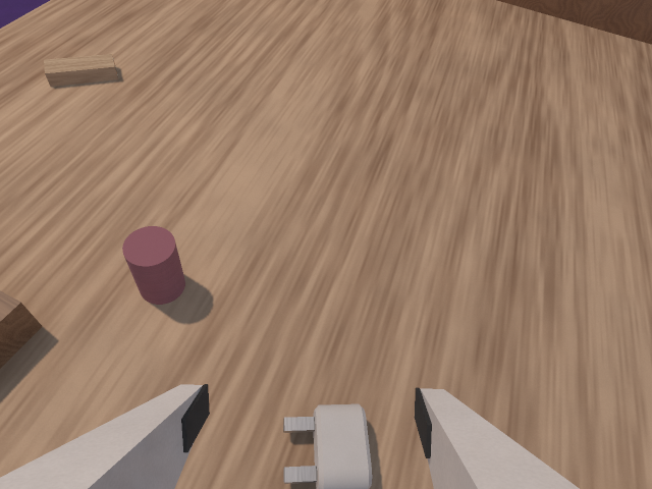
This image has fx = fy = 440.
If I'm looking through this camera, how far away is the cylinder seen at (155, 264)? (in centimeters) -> It's about 22.2cm away.
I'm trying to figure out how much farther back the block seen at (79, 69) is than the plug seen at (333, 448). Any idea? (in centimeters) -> About 15.3cm further away.
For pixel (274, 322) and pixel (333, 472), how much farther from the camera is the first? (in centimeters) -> About 6.1cm further away.
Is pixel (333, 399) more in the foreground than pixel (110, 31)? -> yes
